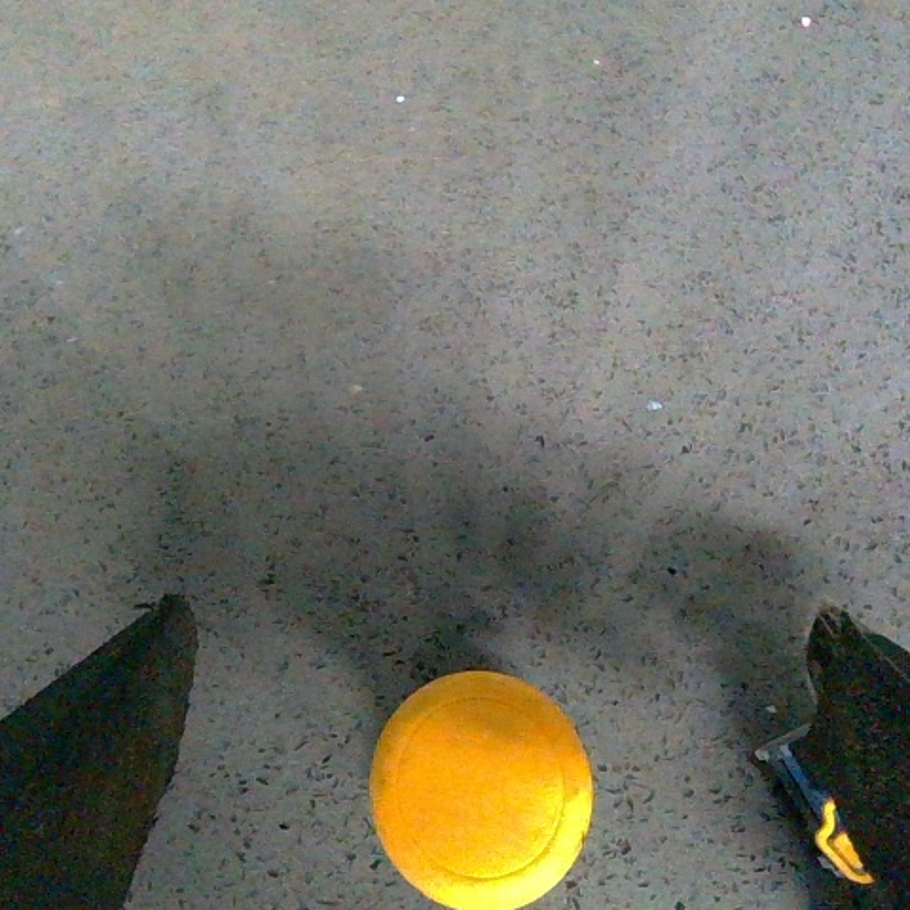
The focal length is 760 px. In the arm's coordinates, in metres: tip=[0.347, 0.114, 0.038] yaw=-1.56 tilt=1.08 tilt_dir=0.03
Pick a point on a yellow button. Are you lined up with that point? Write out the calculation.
Yellow button: at (482, 787)
Going straight down, the gripper lands at: (480, 698)
Gap right in the image ≈ 0.000 m
Gap up in the image ≈ -0.014 m
Image right, in the arm's axes = (cos(yaw), sin(yaw)) = (cos(-1.56), sin(-1.56)) = (0.011, -1.000)
Image up, in the arm's axes = (-sin(yaw), cos(yaw)) = (1.000, 0.011)
Move = gap right × image right + gap up × image up = 0.000 × (0.011, -1.000) + (-0.014) × (1.000, 0.011) = (-0.014, 0.000) m
Goal = tip + move = (0.347, 0.114) + (-0.014, 0.000) = (0.333, 0.114) m
Distance to move = √((-0.014)² + 0.000²) = 0.014 m
Lined up (within 0.02 m)? 0.014 < 0.02, so yes
